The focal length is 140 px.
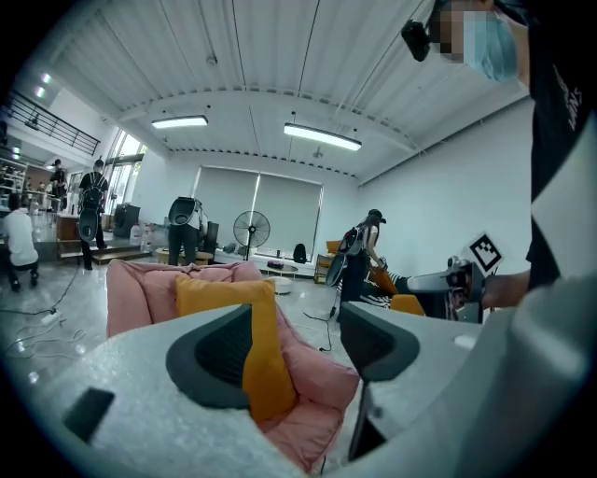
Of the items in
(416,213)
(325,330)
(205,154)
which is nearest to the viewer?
(325,330)

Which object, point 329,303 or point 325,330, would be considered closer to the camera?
point 325,330

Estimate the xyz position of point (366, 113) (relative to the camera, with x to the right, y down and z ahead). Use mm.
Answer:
(982, -1765, 1543)

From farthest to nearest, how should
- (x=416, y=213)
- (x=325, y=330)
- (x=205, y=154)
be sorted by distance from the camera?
(x=205, y=154) > (x=416, y=213) > (x=325, y=330)

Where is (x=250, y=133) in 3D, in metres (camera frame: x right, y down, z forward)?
(-0.964, -2.060, 2.398)

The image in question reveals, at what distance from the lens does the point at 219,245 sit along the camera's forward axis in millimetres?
3451

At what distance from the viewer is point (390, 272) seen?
7.623 feet

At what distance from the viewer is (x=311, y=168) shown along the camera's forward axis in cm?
357.1

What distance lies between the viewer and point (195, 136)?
2433 millimetres

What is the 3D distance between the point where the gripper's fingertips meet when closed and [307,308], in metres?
2.186

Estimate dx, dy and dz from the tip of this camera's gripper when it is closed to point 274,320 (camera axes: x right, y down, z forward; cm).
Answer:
(-9.7, 27.0, 36.9)

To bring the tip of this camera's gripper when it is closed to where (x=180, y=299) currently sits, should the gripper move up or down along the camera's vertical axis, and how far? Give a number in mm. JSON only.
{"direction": "down", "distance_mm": 150}

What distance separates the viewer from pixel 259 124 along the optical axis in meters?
2.137

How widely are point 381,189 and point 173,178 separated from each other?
17.928ft

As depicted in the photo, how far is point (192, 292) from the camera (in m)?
0.374

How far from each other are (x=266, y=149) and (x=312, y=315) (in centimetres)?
350.0

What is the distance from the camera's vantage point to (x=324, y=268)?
10.967 feet

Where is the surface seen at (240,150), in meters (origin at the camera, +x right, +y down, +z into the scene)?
(-1.465, -2.131, 3.102)

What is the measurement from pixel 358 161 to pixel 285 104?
204.9 centimetres

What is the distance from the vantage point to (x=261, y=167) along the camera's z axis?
3420mm

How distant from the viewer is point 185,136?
7.825 feet

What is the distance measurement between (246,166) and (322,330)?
3.858 m

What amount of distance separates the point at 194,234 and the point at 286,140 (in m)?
2.441

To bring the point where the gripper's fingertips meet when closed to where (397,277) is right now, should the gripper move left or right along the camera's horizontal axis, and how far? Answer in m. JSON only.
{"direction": "right", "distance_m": 1.641}

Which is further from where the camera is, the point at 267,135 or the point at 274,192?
the point at 274,192

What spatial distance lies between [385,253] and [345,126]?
243.9cm

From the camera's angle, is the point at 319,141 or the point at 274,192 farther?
the point at 274,192
